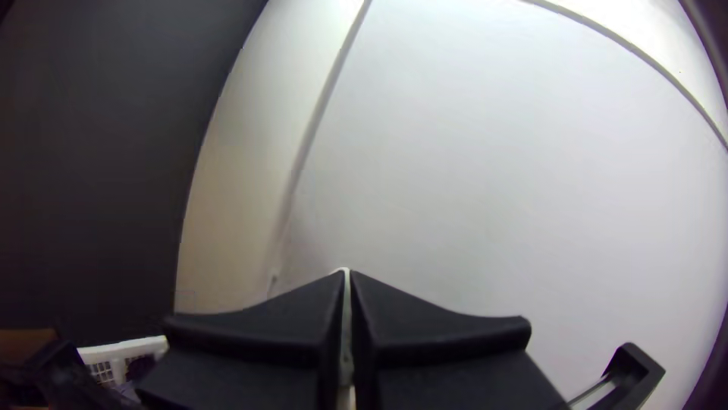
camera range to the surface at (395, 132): 61.5 centimeters
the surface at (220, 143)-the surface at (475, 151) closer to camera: the surface at (475, 151)
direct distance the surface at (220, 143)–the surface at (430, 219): 80.4 centimeters
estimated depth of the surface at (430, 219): 57.9 centimeters
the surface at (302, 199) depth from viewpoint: 73.8 centimeters
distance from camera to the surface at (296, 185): 74.8 centimeters
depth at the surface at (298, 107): 72.9 centimeters
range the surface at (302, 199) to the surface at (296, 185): 4.7 centimeters
